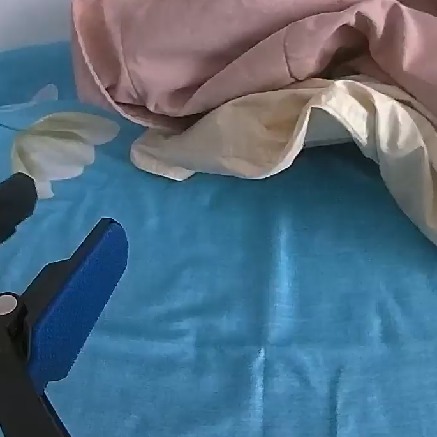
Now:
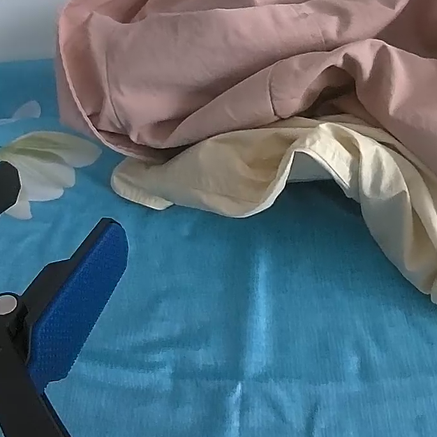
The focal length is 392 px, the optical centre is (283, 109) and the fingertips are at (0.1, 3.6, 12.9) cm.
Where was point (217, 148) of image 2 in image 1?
[235, 112]
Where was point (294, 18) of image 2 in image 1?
out of view
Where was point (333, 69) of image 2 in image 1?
[347, 28]
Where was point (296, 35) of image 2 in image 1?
out of view
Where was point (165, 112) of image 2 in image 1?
[182, 80]
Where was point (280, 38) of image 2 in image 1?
[293, 0]
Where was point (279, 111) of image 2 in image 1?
[294, 72]
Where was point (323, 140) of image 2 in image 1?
[339, 96]
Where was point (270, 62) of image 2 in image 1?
[284, 24]
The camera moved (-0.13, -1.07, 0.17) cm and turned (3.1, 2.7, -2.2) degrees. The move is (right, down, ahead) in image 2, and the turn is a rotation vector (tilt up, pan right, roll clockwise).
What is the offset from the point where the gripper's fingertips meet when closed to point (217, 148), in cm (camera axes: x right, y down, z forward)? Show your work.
Same point in image 1: (235, 112)
Lens distortion: small
Corrected for the turn = (235, 112) rotated by (-3.1, -2.7, 2.2) degrees = (216, 131)
Shift in y = 131 - 148 = -17 px
Pixels from centre = 131 - 109 = 22 px
Depth = (focal length * move down - pixels from centre * move ahead) / shift = (392 * (-1.07) - 22 * 0.17) / (-17) = (-419.44 - 3.74) / (-17) = -423.18 / (-17) = 24.9 cm
Right of the camera = (x - centre x) * depth / focal length = (217 - 283) * 24.9 / 392 = -4.2 cm
Down from the camera = (y - centre y) * depth / focal length = (148 - 109) * 24.9 / 392 = 2.5 cm
From the fingertips = (right, down, depth) - fingertips = (-4.2, 2.5, 24.9) - (0.1, 3.6, 12.9) = (-4.3, -1.1, 12.0) cm
Between the fingers? no
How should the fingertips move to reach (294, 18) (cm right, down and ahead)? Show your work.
Same point in image 1: out of view, so can't triangulate
Depth by eye ~ 25.7 cm
Right of the camera = (x - centre x) * depth / focal length = (294 - 283) * 25.7 / 392 = 0.7 cm
Down from the camera = (y - centre y) * depth / focal length = (18 - 109) * 25.7 / 392 = -6.0 cm
From the fingertips = (right, down, depth) - fingertips = (0.7, -6.0, 25.7) - (0.1, 3.6, 12.9) = (0.6, -9.6, 12.8) cm
Between the fingers? no
